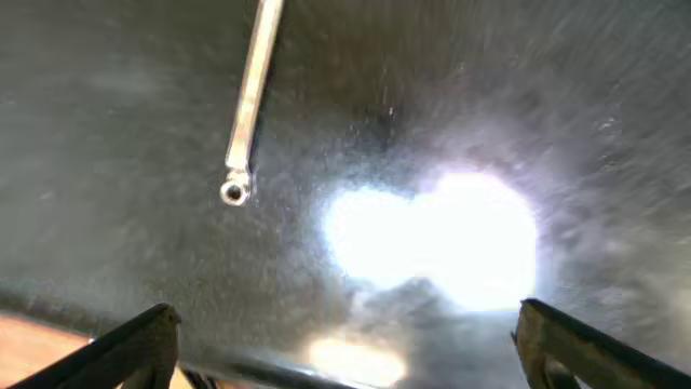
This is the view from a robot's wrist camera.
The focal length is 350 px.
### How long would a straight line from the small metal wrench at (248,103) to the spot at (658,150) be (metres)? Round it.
0.27 m.

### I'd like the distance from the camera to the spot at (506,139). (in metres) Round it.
0.23 m.

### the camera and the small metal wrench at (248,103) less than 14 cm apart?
No.

